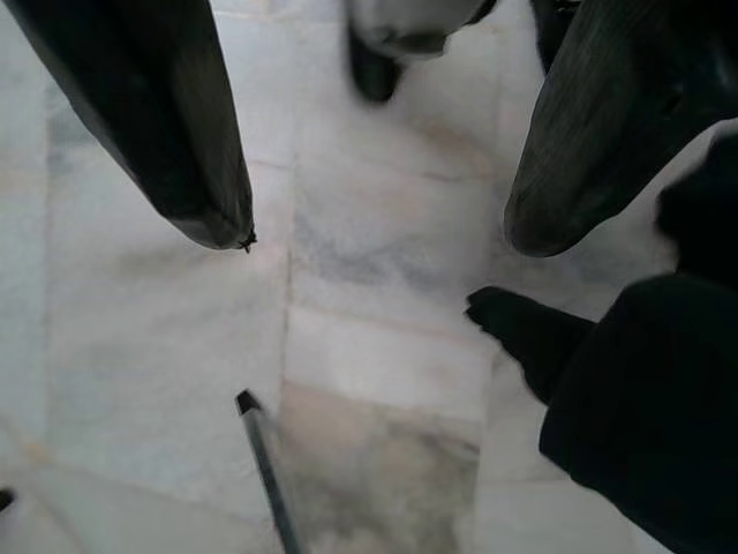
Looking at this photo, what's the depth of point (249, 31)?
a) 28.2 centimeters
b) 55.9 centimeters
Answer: b
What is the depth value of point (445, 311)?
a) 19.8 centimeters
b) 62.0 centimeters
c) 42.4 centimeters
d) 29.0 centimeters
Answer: b
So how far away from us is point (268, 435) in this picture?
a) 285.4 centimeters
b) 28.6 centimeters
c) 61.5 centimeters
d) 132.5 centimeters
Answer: c
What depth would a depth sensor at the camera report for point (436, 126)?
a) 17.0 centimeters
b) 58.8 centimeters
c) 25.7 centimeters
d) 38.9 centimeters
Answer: b
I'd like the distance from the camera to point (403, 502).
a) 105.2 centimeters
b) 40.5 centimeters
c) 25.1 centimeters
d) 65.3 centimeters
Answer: d
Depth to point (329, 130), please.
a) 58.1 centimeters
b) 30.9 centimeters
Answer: a
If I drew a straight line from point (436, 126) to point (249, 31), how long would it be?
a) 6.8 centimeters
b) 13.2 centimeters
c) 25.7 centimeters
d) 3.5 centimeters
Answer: c
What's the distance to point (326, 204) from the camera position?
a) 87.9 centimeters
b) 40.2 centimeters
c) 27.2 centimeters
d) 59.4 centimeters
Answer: d
